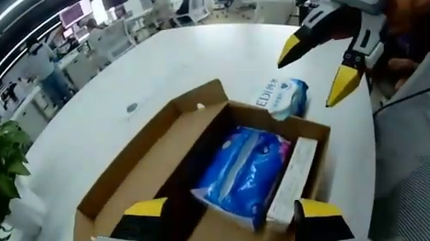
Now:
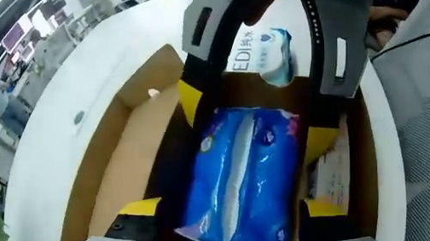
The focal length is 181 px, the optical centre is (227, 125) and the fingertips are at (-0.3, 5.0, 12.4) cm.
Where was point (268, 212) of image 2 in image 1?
[250, 190]
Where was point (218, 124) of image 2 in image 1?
[237, 135]
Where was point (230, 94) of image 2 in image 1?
[249, 119]
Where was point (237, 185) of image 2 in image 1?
[236, 170]
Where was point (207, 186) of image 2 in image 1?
[220, 167]
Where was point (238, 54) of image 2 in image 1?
[262, 95]
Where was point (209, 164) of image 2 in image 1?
[224, 155]
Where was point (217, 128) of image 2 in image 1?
[236, 137]
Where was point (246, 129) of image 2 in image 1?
[252, 142]
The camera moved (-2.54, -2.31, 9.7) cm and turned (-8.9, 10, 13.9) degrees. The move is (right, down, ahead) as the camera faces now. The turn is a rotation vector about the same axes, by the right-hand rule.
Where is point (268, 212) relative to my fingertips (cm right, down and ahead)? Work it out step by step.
Same point in image 1: (250, 190)
Lens distortion: significant, but it mostly cancels in the depth
Without the rotation = (250, 190) rotated by (8.9, -10, -13.9) degrees = (229, 156)
Parallax in y = 156 - 212 = -56 px
Pixels from centre = 156 - 125 = 31 px
Depth = (focal length · move down - pixels from centre · move ahead) / parallax = (181 · (-2.31) - 31 · 9.7) / (-56) = (-418.11 - 300.7) / (-56) = -718.81 / (-56) = 12.8 cm
Right of the camera ≈ 3.2 cm
Down from the camera ≈ 6.9 cm
From the fingertips = (right, down, depth) - fingertips = (3.2, 6.9, 12.8) - (-0.3, 5.0, 12.4) = (3.5, 1.9, 0.4) cm
Between the fingers? no
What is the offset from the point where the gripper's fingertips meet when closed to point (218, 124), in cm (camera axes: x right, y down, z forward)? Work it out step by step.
Same point in image 1: (237, 135)
Lens distortion: small
Without the rotation = (237, 135) rotated by (8.9, -10, -13.9) degrees = (204, 108)
Parallax in y = 108 - 124 = -16 px
Pixels from centre = 108 - 125 = -17 px
Depth = (focal length · move down - pixels from centre · move ahead) / parallax = (181 · (-2.31) - (-17) · 9.7) / (-16) = (-418.11 - (-164.9)) / (-16) = -253.21 / (-16) = 15.8 cm
Right of the camera = (x - centre x) · depth / focal length = (218 - 227) · 15.8 / 181 = -0.8 cm
Down from the camera = (y - centre y) · depth / focal length = (124 - 125) · 15.8 / 181 = -0.1 cm
From the fingertips = (right, down, depth) - fingertips = (-0.8, -0.1, 15.8) - (-0.3, 5.0, 12.4) = (-0.5, -5.1, 3.4) cm
Between the fingers? no
